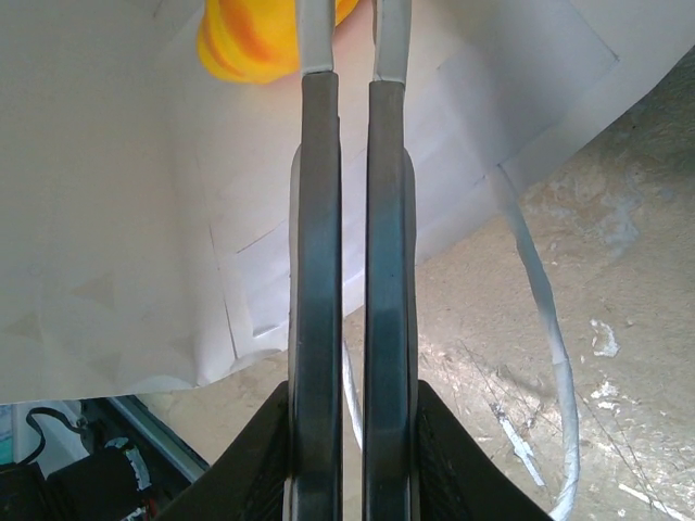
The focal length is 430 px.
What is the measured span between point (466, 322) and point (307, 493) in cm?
13.6

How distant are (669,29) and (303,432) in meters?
0.171

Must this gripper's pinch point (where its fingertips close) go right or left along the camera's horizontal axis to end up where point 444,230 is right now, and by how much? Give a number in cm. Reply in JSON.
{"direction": "right", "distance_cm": 4.2}

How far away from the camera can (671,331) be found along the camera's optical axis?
150 mm

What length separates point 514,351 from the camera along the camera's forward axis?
7.23 inches

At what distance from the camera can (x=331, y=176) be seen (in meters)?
0.086

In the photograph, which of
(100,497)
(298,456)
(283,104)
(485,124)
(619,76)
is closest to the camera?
(298,456)

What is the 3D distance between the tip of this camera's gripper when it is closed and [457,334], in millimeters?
114

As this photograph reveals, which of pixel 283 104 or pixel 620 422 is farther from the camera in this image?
pixel 283 104

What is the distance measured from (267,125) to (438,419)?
0.670ft

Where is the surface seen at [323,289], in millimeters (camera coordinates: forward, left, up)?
(81, 5, -6)

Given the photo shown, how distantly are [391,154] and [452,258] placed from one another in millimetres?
116

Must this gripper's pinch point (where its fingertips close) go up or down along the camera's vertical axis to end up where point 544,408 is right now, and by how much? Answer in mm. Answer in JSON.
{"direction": "down", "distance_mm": 31}

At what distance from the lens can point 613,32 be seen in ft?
0.496

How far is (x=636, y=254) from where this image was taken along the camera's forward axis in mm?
154

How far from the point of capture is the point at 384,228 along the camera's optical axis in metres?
0.084

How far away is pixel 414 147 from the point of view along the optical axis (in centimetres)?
19.0

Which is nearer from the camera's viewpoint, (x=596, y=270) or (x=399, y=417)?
(x=399, y=417)

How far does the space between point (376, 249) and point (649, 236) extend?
123 mm

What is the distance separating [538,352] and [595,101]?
101 mm

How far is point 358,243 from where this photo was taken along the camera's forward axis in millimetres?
204

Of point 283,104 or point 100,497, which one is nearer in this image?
point 283,104

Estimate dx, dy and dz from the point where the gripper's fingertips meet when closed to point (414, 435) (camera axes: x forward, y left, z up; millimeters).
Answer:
(-19, -11, 1)

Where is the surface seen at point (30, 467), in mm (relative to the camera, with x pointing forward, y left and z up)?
(327, 245, -162)

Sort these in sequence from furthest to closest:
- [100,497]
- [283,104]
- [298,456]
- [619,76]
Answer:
[100,497]
[283,104]
[619,76]
[298,456]

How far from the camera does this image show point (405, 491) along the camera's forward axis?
73 mm

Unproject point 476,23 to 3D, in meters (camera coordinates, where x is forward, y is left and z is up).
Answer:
(0.173, -0.053, 0.096)
